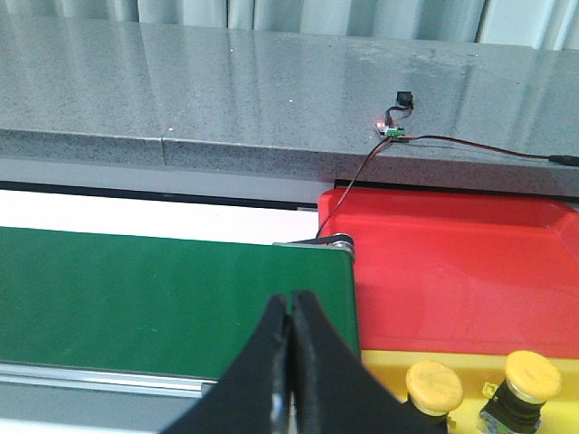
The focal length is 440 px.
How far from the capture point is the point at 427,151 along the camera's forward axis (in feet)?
1.810

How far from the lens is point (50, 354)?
31.8 centimetres

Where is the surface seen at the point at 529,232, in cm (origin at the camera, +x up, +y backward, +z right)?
(-3.4, -57.7, 31.2)

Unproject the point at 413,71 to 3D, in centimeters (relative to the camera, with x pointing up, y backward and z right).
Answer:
(25.1, -83.5, 23.7)

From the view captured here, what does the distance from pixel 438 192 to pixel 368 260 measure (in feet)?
0.477

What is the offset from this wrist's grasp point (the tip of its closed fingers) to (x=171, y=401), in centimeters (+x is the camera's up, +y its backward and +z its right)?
(-11.3, -21.8, -8.9)

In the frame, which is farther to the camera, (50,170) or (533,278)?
(50,170)

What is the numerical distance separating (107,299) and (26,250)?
0.106m

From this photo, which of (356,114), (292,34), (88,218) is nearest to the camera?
(88,218)

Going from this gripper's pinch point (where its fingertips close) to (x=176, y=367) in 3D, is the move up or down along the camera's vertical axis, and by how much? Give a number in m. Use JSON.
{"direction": "down", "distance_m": 0.081}

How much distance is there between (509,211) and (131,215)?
0.489 m

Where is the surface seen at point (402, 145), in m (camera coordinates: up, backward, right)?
(0.078, -0.562, 0.145)

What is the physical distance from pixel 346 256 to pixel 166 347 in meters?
0.180

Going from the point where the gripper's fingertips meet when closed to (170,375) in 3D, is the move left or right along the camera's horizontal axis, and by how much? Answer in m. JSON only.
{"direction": "left", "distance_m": 0.083}

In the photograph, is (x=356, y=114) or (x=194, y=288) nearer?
(x=194, y=288)

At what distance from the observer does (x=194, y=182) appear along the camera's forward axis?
0.600 metres

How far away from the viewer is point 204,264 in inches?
15.85

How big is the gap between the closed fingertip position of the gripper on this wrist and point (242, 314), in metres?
0.249

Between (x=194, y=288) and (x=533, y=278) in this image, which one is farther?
(x=533, y=278)

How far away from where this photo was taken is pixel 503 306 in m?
0.468

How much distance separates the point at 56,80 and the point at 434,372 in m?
0.683

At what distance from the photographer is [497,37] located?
3.487ft

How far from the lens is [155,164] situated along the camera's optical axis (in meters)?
0.568

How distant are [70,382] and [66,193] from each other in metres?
0.371

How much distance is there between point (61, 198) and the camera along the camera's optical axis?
23.94 inches

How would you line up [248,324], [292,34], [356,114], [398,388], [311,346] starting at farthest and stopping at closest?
1. [292,34]
2. [356,114]
3. [398,388]
4. [248,324]
5. [311,346]

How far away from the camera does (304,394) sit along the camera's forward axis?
0.076m
